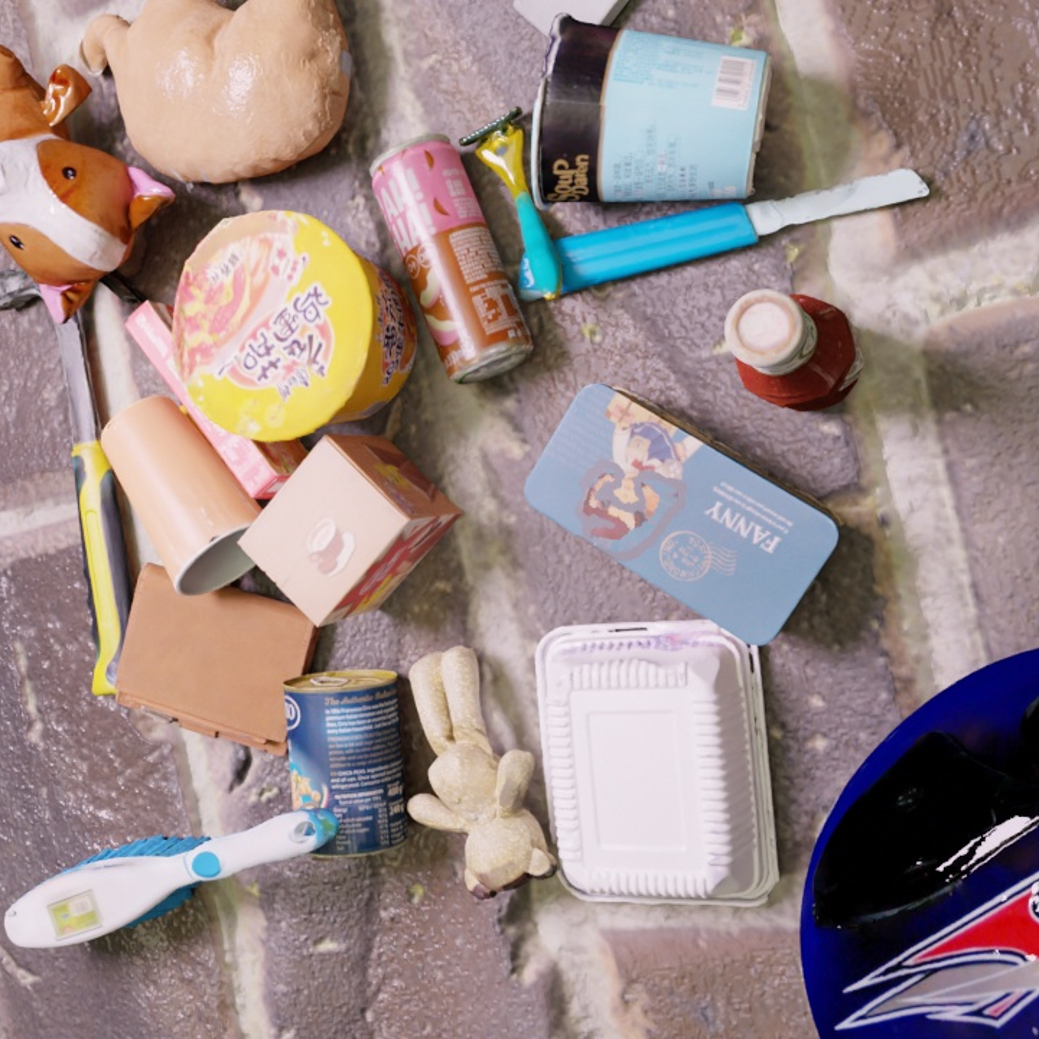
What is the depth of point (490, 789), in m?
0.798
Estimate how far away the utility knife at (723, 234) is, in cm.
77.5
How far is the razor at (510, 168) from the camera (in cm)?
80.6
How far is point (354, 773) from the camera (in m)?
0.824
